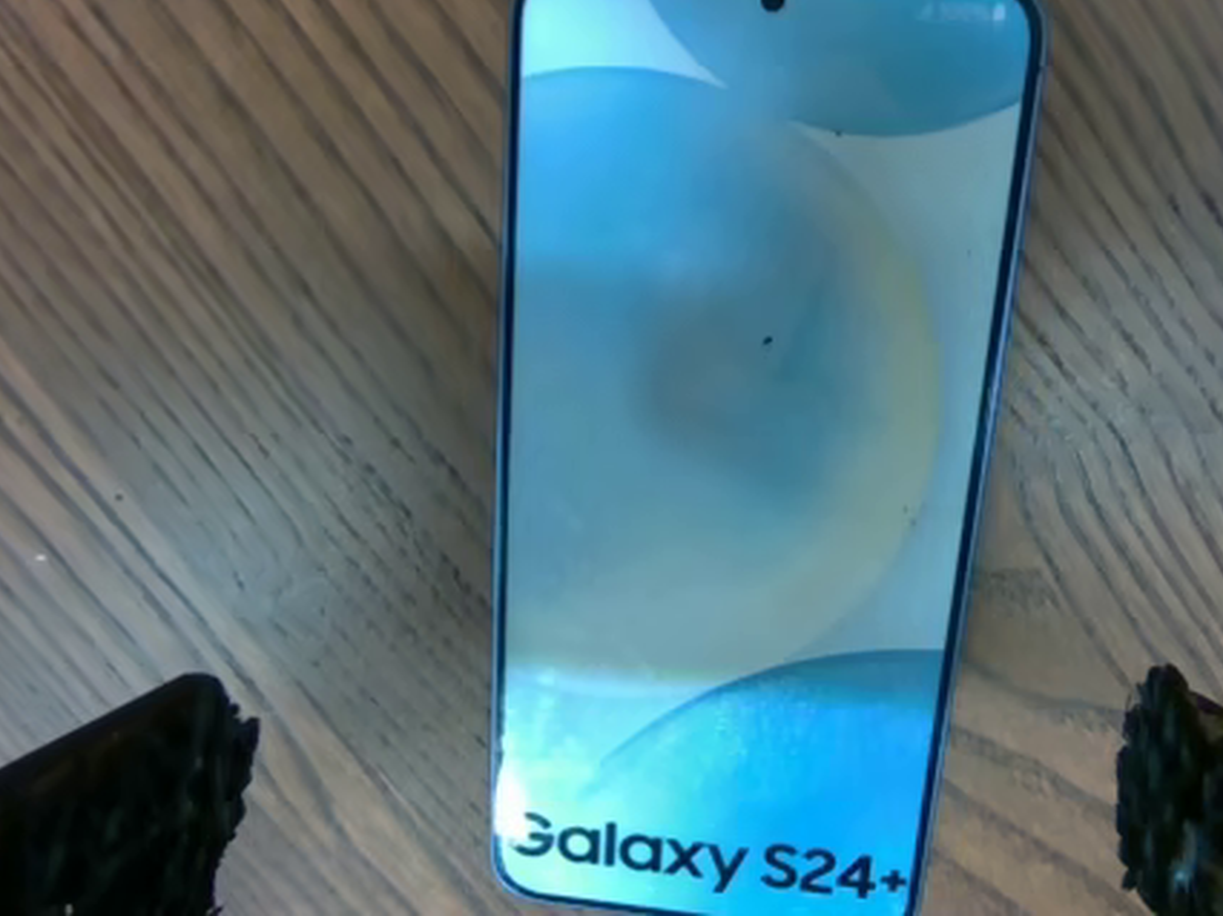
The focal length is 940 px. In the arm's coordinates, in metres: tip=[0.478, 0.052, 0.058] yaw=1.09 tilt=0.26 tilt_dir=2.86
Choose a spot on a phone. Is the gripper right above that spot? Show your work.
Phone: pixel (750, 400)
Spot straight below the gripper: (706, 543)
Gap right in the picture ≈ 0.006 m
Gap up in the picture ≈ 0.023 m
Picture right, in the arm's axes = (cos(yaw), sin(yaw)) = (cos(1.09), sin(1.09)) = (0.462, 0.887)
Picture up, in the arm's axes = (-sin(yaw), cos(yaw)) = (-0.887, 0.462)
Move = gap right × picture right + gap up × picture up = 0.006 × (0.462, 0.887) + 0.023 × (-0.887, 0.462) = (-0.018, 0.016) m
Goal = tip + move = (0.478, 0.052) + (-0.018, 0.016) = (0.460, 0.068) m
Length of the move = √((-0.018)² + 0.016²) = 0.024 m
Lined up (within 0.02 m)? 0.024 ≥ 0.02, so no
